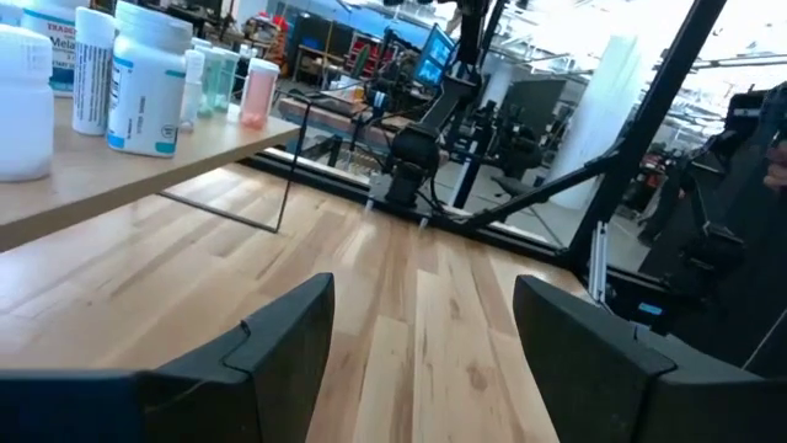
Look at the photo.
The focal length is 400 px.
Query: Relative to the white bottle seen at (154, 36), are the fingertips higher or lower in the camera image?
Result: lower
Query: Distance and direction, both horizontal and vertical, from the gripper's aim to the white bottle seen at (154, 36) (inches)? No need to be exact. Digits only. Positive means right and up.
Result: [-6, 3]
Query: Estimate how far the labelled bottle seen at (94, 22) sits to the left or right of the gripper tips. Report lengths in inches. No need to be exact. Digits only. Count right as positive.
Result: -7
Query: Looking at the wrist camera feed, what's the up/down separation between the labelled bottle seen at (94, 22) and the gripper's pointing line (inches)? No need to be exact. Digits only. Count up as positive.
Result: 3
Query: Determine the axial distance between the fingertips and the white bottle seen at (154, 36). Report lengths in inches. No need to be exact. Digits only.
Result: 6
